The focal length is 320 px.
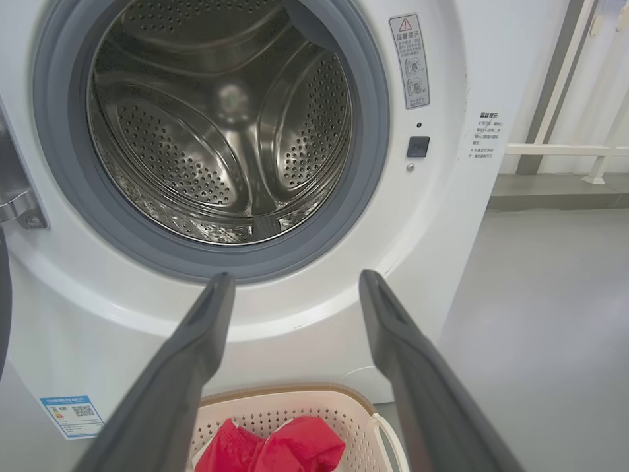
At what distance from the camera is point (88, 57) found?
312 millimetres

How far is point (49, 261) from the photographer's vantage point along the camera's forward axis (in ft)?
1.268

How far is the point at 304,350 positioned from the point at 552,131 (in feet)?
5.132

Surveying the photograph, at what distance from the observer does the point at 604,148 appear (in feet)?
4.794

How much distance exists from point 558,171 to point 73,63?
189.3cm

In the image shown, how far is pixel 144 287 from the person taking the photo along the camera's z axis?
431mm

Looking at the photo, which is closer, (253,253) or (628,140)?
(253,253)

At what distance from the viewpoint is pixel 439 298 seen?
18.33 inches

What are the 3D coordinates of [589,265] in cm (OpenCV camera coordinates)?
(99.9, 10.8, 117.3)

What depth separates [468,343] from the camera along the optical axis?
2.616 ft

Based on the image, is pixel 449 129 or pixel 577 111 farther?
pixel 577 111

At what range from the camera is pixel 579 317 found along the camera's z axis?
0.916 m

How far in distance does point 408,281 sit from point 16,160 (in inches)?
19.31

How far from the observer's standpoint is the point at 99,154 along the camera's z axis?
0.371 metres

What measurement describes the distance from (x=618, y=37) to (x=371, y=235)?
62.76 inches

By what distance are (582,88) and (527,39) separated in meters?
1.454

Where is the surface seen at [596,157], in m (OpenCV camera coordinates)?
(1.303, -0.363, 1.503)

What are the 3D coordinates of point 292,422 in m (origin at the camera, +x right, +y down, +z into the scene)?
(-0.031, 0.271, 0.447)

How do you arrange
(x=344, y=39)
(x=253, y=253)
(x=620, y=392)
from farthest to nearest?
(x=620, y=392), (x=253, y=253), (x=344, y=39)

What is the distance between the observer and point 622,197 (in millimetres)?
1533

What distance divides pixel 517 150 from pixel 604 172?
47.1 centimetres

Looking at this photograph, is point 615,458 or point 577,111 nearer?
point 615,458

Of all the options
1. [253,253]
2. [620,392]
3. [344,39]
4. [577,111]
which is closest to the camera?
[344,39]
